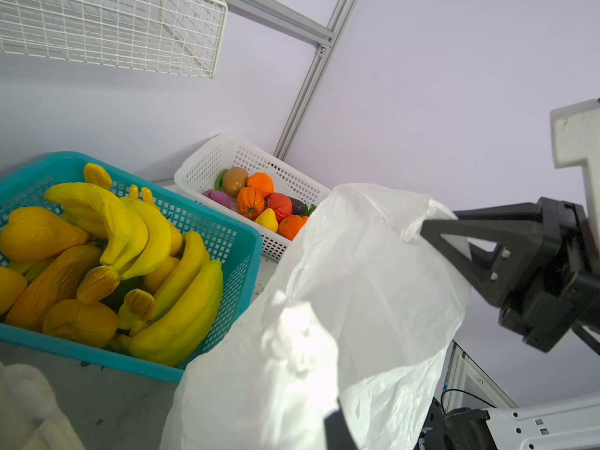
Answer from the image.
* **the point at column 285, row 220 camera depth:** 61.6 cm
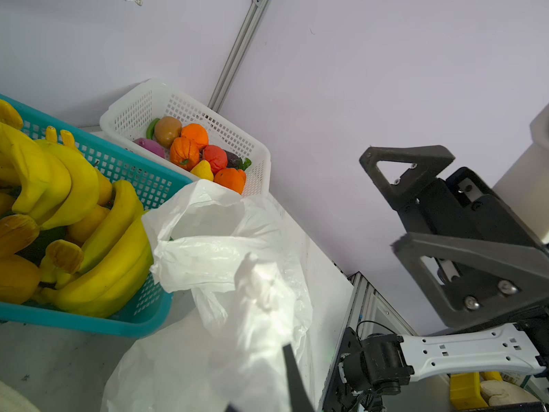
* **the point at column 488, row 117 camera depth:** 49.8 cm
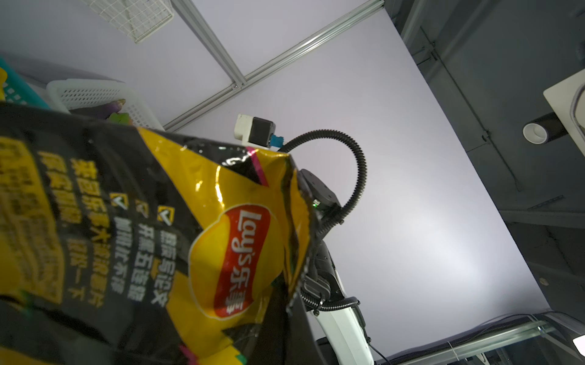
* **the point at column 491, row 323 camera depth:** 59.7 cm
